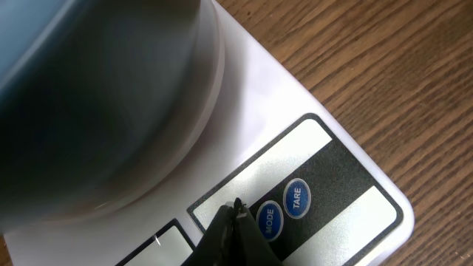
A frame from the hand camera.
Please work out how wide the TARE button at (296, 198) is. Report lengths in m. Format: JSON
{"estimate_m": 0.011}
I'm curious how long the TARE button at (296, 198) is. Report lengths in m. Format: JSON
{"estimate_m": 0.016}
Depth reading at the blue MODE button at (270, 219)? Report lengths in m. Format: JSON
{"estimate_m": 0.096}
